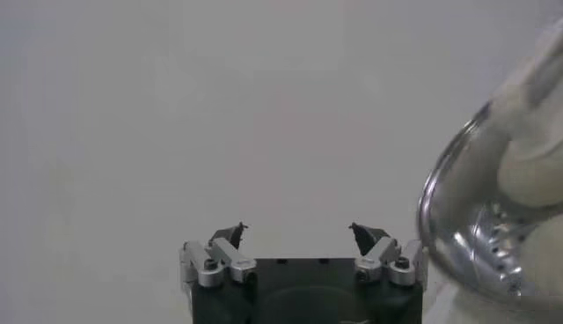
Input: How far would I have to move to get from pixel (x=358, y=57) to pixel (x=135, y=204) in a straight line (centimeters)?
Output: 42.8cm
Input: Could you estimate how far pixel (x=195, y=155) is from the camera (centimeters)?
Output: 44.9cm
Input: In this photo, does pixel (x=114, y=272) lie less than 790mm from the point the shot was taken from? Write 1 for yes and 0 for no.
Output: 1
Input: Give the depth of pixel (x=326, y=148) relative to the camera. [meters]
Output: 0.478m
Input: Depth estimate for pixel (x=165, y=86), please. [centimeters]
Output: 44.4cm
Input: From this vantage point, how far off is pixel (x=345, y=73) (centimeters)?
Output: 48.3cm
